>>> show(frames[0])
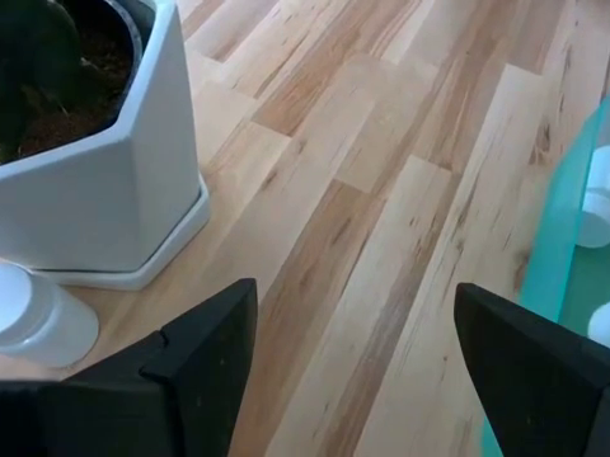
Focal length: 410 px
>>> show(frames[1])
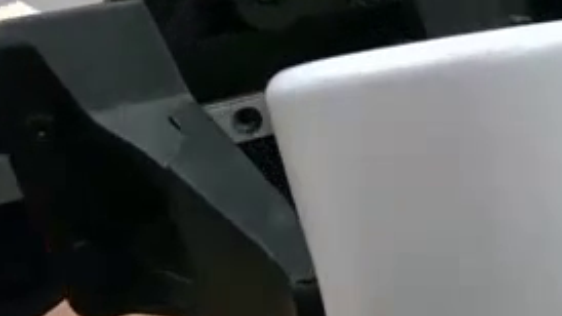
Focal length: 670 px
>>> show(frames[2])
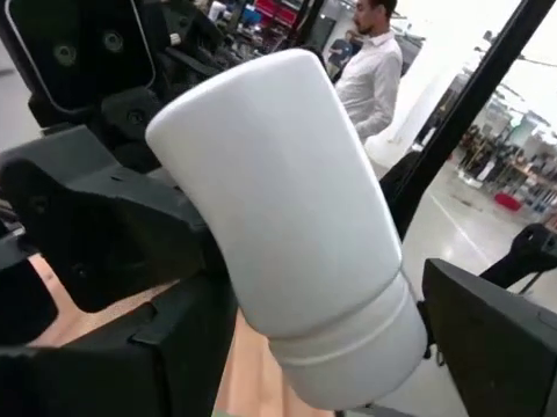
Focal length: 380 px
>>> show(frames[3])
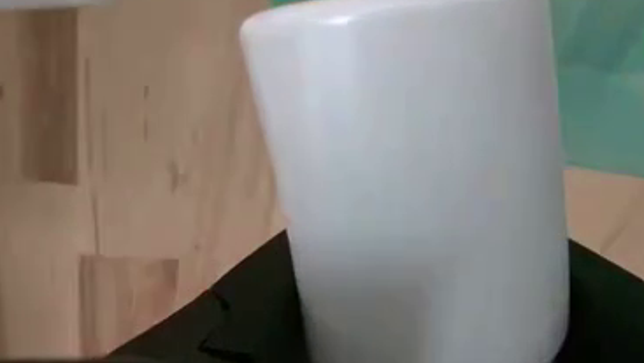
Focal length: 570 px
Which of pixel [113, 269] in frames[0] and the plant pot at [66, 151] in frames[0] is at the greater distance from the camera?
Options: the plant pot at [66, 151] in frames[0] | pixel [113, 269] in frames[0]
pixel [113, 269] in frames[0]

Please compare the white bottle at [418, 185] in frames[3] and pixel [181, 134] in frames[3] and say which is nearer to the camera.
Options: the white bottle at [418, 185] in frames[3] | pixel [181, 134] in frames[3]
the white bottle at [418, 185] in frames[3]

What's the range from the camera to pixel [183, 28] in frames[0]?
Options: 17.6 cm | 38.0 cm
38.0 cm

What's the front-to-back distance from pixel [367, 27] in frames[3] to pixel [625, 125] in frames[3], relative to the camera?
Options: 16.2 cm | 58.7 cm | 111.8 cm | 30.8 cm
16.2 cm

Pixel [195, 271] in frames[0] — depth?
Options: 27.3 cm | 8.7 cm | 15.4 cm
27.3 cm

